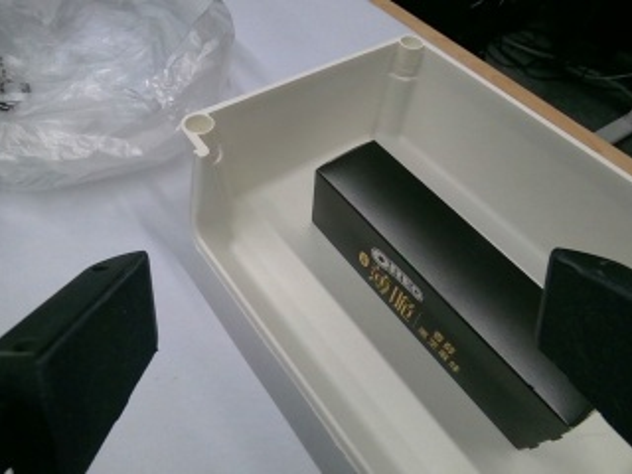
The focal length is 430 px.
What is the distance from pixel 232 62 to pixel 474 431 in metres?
0.37

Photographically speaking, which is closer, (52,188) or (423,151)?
(52,188)

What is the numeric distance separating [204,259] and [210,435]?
0.11 metres

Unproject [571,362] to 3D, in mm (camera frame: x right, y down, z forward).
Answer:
(49, 24, 83)

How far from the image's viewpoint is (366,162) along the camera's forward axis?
0.879 feet

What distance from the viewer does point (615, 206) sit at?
0.26 metres

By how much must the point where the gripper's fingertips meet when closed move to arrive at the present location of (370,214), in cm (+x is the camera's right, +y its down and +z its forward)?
(2.4, -1.9, 13.3)

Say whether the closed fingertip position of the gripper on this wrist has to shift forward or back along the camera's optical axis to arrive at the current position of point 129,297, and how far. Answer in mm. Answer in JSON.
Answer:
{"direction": "back", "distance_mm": 32}

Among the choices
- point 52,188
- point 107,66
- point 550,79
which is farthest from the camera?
point 550,79

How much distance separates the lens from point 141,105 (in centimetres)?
35.6

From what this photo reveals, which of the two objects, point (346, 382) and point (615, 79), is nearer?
point (346, 382)

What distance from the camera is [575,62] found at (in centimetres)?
175.8

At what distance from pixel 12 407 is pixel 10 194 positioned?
30.1cm

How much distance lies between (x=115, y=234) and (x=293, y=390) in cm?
15.8

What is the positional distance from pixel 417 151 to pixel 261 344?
20.6 cm

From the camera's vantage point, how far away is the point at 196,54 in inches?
14.48

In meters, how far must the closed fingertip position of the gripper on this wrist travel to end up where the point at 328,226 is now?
0.17

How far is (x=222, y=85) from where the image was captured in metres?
0.38

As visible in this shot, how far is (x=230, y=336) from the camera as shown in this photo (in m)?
0.25

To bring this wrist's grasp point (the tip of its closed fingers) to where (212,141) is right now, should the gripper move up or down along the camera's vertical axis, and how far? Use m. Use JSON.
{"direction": "up", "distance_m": 0.061}

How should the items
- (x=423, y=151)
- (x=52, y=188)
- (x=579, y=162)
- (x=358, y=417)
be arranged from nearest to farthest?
(x=358, y=417)
(x=579, y=162)
(x=52, y=188)
(x=423, y=151)

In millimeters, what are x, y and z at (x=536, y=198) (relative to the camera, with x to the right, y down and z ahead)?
(151, -27, 297)

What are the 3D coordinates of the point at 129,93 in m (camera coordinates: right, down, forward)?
(-0.162, -0.124, 0.367)

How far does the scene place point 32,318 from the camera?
6.5 centimetres

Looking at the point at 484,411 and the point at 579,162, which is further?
the point at 579,162

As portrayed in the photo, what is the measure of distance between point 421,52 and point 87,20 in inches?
12.91

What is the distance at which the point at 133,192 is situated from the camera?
30.9 centimetres
